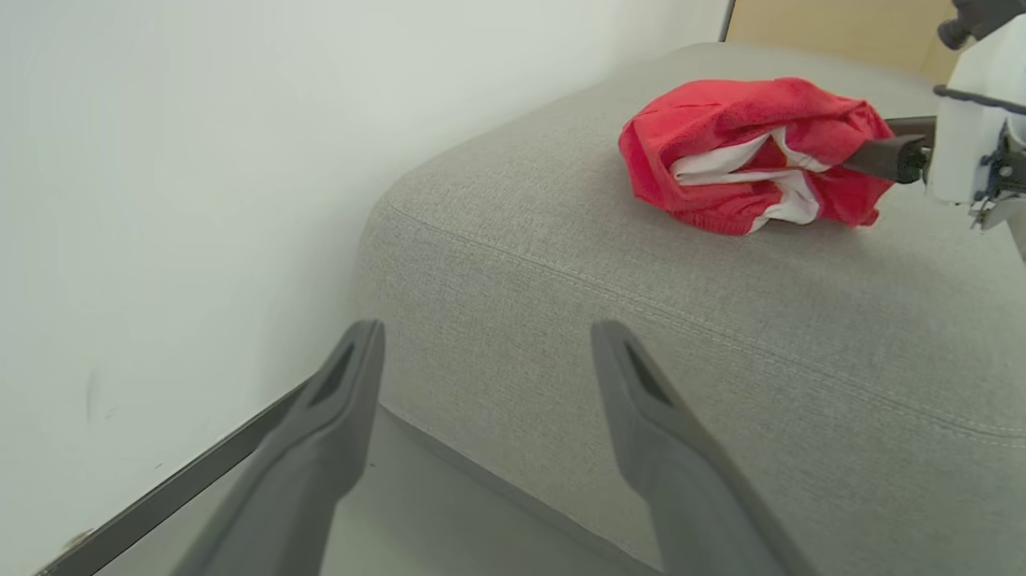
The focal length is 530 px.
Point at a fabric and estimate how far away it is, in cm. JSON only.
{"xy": [736, 148], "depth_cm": 32.5}
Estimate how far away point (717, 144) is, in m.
0.327
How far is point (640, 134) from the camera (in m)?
0.349
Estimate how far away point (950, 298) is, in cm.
32.3
